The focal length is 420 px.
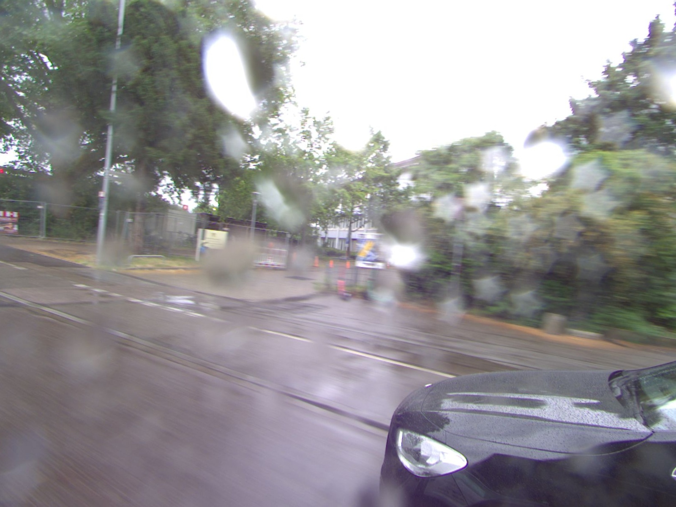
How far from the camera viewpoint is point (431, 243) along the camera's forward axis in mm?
11765

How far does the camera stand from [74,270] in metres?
13.6

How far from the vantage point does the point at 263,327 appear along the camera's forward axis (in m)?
7.94

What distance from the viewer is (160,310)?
28.8 ft

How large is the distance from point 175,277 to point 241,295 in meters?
3.97

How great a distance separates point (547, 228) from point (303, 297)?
22.9 feet

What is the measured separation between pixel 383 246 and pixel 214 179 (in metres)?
9.73

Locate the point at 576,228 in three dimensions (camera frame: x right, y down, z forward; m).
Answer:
(5.16, -0.52, 8.89)

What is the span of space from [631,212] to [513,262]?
3.36 metres

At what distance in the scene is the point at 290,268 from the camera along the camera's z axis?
82.1 feet

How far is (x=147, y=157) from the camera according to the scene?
16.0 meters

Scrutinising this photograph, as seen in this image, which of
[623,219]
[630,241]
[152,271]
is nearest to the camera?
[630,241]

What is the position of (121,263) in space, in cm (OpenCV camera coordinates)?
(-793, 35, 1550)

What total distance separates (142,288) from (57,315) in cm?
407

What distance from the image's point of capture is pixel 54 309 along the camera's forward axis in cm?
785

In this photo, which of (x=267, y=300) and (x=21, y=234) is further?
(x=21, y=234)

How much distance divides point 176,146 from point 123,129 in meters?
1.82

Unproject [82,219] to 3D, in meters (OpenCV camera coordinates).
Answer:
(-15.21, -1.94, 25.33)

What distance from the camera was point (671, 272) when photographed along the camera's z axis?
11764 mm

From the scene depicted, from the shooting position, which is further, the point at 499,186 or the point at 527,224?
the point at 499,186

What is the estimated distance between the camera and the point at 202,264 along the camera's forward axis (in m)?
18.5

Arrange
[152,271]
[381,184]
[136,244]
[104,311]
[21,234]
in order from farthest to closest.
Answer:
[381,184], [21,234], [136,244], [152,271], [104,311]

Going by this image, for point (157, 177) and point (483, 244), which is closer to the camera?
point (483, 244)
